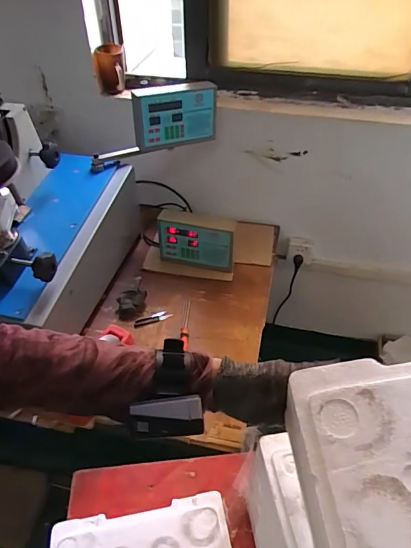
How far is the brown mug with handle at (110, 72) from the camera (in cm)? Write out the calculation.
Endpoints: (107, 43), (111, 95)
Real size: about 15.2 cm
Size in pixels = sqrt((111 - 107)^2 + (95 - 43)^2) = 52 px
Focal length: about 390 px
Distance = focal length * real size / size in pixels = 390 * 15.2 / 52 = 114.0 cm
